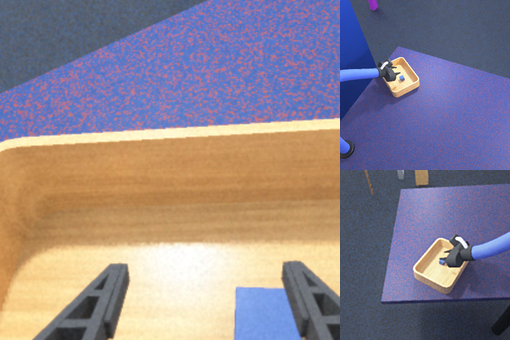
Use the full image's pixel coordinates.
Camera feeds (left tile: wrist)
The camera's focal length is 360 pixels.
* **the cube at [265, 328] horizontal side vs hand:** right
* **required vertical end effector shift to the cube at [265, 328], wrist frame:** down by 46 millimetres
